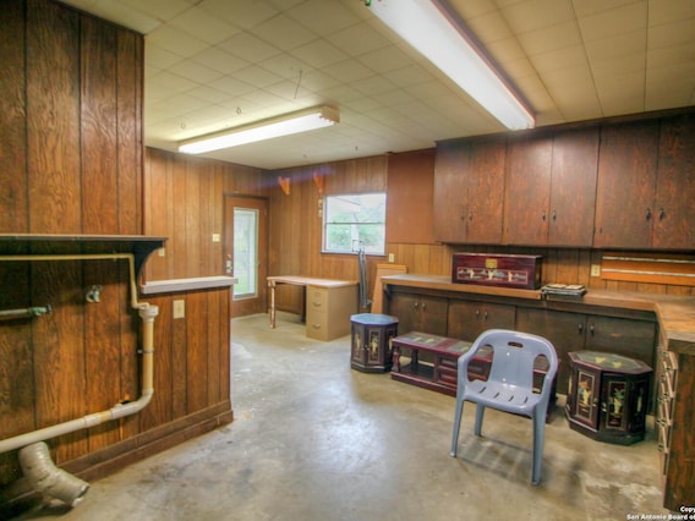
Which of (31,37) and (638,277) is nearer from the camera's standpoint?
(31,37)

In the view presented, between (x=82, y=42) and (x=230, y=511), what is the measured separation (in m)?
2.68

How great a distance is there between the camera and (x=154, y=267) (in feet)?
17.4

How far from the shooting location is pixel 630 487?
227 cm

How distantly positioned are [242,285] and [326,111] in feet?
13.0

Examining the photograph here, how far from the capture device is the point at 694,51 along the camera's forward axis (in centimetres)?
239

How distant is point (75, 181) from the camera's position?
2.10 m

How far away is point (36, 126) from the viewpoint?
195cm

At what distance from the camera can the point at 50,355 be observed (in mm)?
2023

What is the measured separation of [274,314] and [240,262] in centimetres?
125

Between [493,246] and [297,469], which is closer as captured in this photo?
[297,469]

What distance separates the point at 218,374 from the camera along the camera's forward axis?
2852 mm

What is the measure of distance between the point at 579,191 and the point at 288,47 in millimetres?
3069

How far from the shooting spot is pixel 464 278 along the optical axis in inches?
160

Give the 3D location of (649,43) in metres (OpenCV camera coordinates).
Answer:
(1.81, -1.30, 2.32)

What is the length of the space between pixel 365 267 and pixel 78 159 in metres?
4.02

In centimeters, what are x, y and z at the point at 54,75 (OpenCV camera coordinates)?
(-157, -99, 200)

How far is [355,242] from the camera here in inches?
233

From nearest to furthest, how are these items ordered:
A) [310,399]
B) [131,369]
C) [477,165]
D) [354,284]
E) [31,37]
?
[31,37] < [131,369] < [310,399] < [477,165] < [354,284]

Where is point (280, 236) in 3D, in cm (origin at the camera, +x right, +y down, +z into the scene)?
(-120, -43, 682)

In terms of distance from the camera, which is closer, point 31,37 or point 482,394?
point 31,37

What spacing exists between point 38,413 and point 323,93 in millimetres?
2891

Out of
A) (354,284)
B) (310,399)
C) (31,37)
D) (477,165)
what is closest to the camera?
(31,37)
